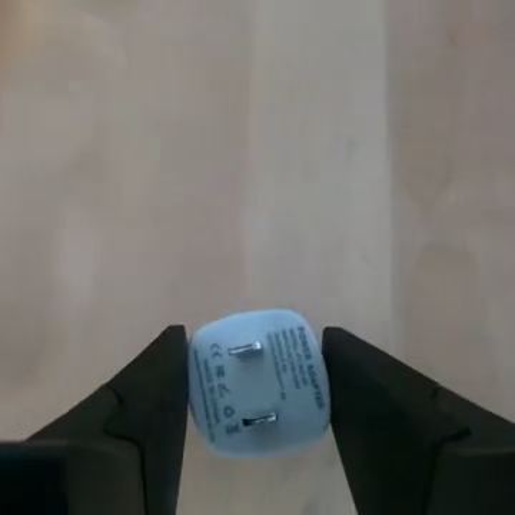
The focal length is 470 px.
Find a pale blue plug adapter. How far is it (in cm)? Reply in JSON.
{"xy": [258, 385], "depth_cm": 9.2}
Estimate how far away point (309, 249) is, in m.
0.143
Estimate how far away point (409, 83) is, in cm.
15.1
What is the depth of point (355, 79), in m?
0.154
